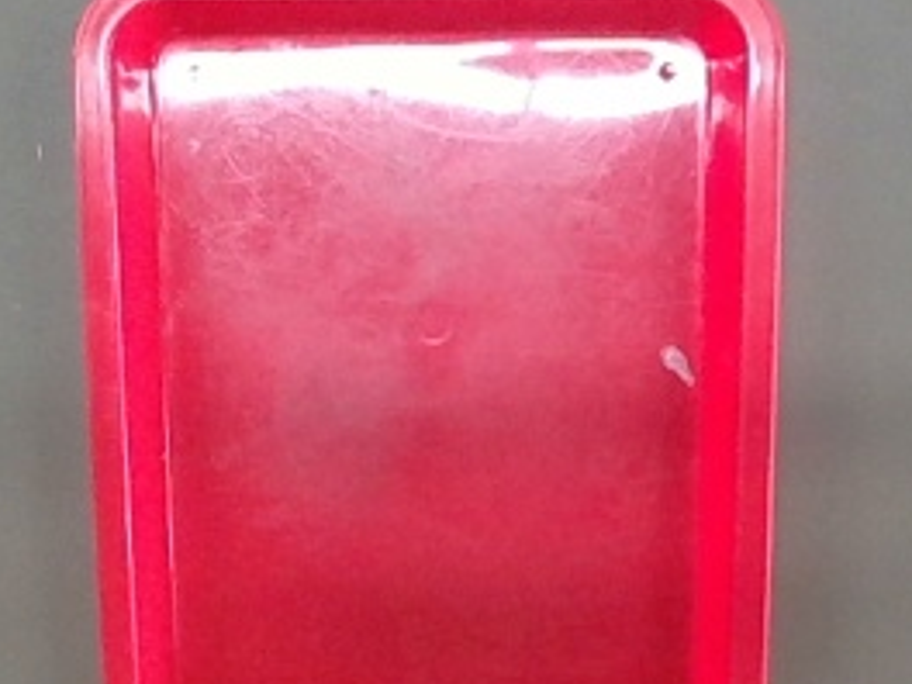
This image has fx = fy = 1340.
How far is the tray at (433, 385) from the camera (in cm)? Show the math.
True span ~ 26.8 cm
Edges: (91, 385), (779, 385)
Apparent span = 779 - 91 = 688 px
Depth = focal length * true span / apparent span = 1340 * 26.8 / 688 = 52.2 cm
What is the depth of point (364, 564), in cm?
55.7
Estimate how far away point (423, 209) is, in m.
0.533
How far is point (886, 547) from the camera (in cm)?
55.5
